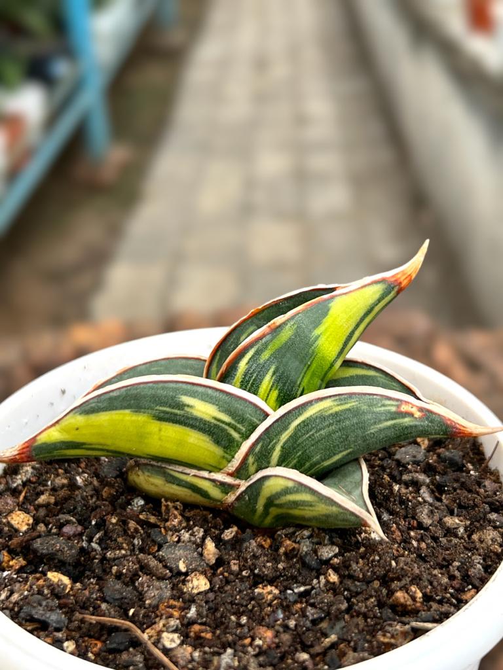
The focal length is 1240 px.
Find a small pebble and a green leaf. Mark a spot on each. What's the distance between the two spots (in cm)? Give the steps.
Small pebble: at (44, 612), depth ≈ 25.7 cm
Green leaf: at (311, 339), depth ≈ 27.1 cm
Difference across the image ≈ 8.0 cm
Depth difference = 27.1 − 25.7 = 1.4 cm
Total distance = √(difference across the image² + depth difference²) = √(8.0² + 1.4²) = 8.1 cm
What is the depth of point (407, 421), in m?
0.262
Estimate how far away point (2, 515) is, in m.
0.286
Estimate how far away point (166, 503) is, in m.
0.283
